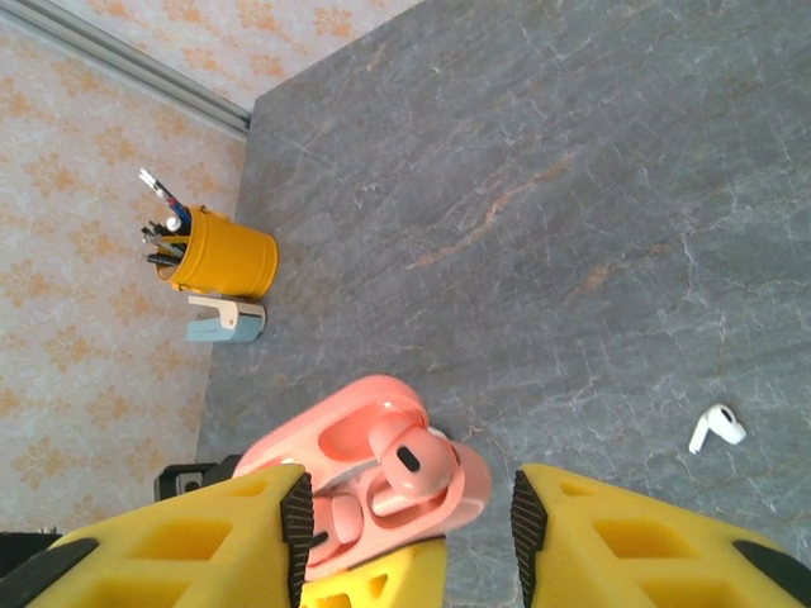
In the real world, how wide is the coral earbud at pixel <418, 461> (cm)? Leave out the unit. 1.6
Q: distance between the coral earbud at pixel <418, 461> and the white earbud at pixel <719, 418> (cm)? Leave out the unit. 24.2
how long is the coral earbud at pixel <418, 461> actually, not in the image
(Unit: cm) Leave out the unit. 2.2
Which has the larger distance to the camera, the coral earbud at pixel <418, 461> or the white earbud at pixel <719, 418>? white earbud
